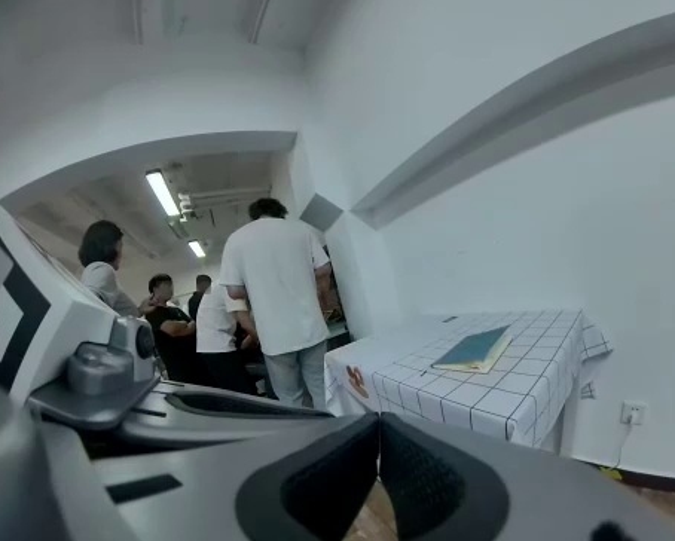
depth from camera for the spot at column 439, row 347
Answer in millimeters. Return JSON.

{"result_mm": 609}

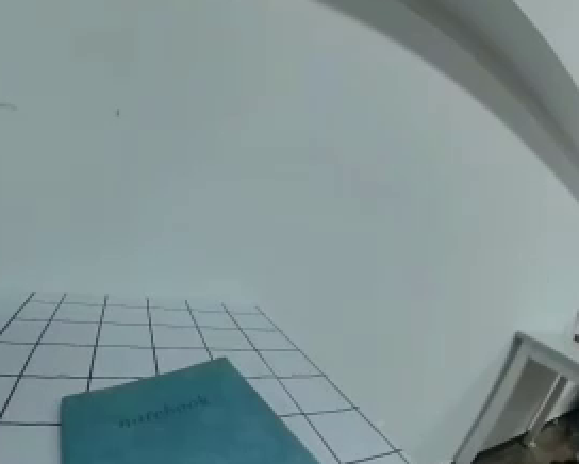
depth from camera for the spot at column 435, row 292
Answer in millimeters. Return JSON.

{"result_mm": 812}

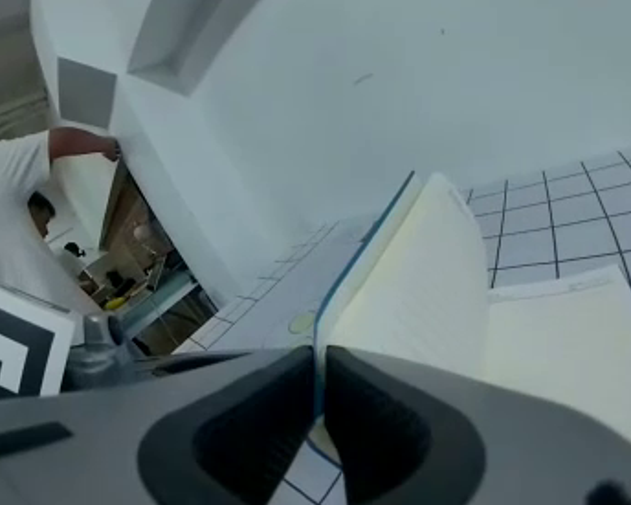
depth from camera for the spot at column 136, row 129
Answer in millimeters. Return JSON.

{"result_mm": 738}

